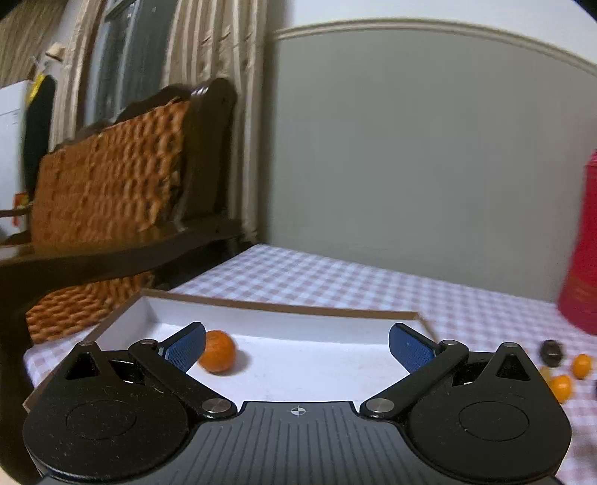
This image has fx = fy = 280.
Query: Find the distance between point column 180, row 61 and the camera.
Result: 23.0 inches
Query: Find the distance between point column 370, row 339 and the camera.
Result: 11.6 inches
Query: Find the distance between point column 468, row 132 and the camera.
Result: 16.9 inches
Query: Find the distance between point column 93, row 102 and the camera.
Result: 48.5 inches
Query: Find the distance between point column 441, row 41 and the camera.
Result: 15.3 inches
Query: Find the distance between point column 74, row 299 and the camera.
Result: 23.7 inches
